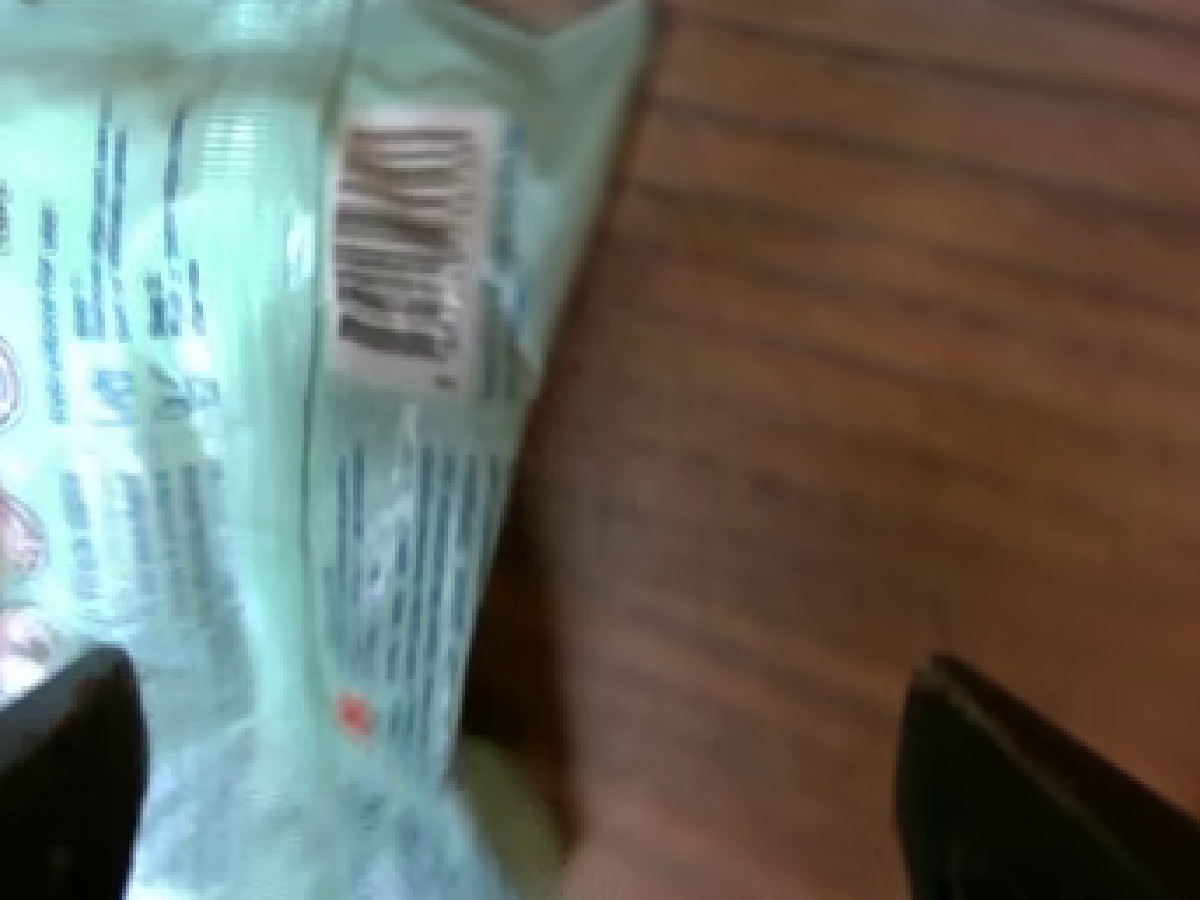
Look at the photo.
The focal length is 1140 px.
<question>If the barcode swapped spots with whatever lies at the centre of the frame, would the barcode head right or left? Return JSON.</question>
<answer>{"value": "right"}</answer>
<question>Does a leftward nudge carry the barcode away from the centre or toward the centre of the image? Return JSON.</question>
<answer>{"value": "away from the centre"}</answer>
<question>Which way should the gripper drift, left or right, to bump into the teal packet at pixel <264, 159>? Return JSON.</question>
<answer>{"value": "left"}</answer>
